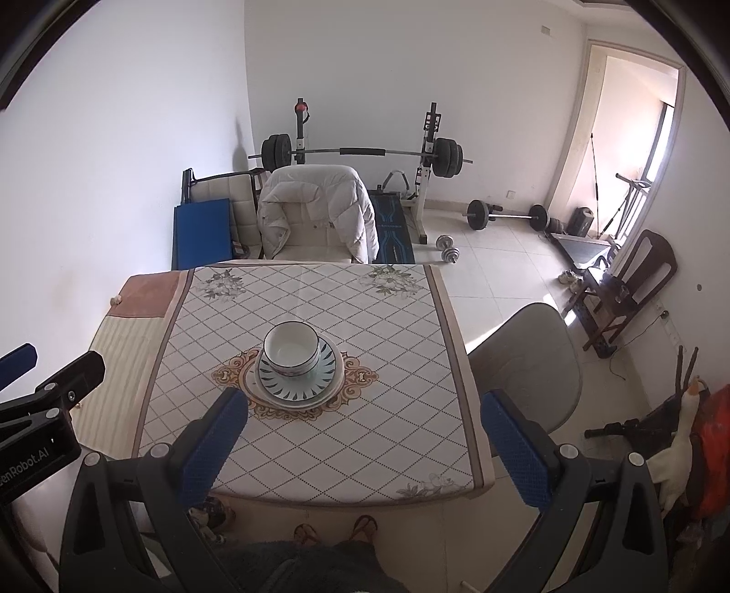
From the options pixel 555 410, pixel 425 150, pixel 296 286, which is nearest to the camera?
pixel 555 410

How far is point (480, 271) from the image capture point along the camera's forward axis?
185.9 centimetres

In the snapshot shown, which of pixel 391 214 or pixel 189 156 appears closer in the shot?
pixel 189 156

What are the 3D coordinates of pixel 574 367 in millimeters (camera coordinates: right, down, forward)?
(467, 124, 489)

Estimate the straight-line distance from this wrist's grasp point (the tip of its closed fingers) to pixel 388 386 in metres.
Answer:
0.487

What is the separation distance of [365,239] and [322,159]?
3.612 ft

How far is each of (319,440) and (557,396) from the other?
529mm

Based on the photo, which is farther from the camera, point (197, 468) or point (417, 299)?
point (417, 299)

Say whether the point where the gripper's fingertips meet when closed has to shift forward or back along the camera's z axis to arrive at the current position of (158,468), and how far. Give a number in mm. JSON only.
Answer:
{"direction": "back", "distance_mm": 69}

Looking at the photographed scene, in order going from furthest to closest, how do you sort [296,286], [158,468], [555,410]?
1. [296,286]
2. [555,410]
3. [158,468]

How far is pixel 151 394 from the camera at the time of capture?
1.751ft

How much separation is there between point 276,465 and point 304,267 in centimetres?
55.7

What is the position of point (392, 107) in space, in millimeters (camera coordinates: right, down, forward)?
(216, -1519, 1710)

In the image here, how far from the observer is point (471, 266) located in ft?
6.216

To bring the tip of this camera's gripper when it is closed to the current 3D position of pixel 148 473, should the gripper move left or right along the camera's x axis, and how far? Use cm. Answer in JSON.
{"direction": "left", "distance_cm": 6.7}

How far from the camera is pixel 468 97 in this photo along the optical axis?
1.598m

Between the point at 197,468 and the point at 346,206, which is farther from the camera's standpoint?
the point at 346,206

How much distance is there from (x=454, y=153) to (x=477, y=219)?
2.239 ft

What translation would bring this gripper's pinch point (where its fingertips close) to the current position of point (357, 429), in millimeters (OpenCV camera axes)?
(-13, 199, 403)

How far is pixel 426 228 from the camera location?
2172 mm

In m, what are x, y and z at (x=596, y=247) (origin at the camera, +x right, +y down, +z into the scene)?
(2.395, -0.649, 2.128)

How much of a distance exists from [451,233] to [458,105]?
1073mm

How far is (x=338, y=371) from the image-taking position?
1.873 ft

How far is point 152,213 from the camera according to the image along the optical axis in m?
0.891

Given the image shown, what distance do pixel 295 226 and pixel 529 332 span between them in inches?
42.20

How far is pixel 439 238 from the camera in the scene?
195.7cm

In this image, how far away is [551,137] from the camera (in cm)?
173.5
